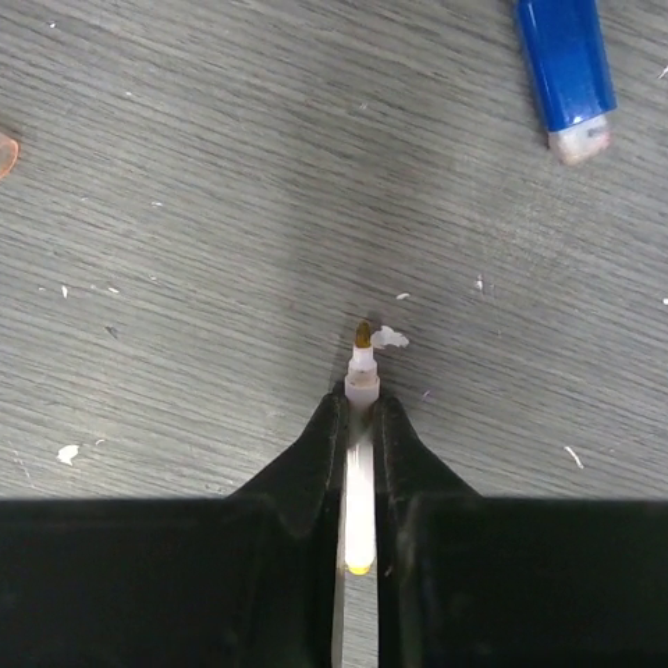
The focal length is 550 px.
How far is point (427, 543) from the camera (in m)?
0.033
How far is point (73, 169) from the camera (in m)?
0.123
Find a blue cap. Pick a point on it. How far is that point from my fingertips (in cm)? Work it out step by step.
Where the fingertips would meet: at (361, 405), depth ≈ 14.9 cm
Blue cap: at (561, 34), depth ≈ 9.3 cm
Ahead = object depth - fingertip depth = 9.3 - 14.9 = -5.6 cm
Right of the fingertips ≈ 3.5 cm
Down from the fingertips ≈ -7.0 cm
Straight-line distance = √(ahead² + right² + down²) = √((-5.6)² + 3.5² + (-7.0)²) = 9.6 cm
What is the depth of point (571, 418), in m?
0.148
